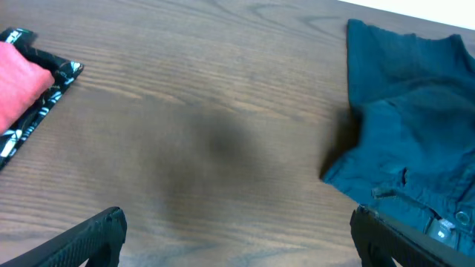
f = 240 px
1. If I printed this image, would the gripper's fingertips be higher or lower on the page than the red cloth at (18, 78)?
lower
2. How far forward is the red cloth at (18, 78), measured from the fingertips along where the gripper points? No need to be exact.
0.18 m
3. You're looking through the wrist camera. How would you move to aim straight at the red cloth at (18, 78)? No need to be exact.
left by 0.23 m, up by 0.01 m
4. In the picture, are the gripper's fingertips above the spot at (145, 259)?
yes
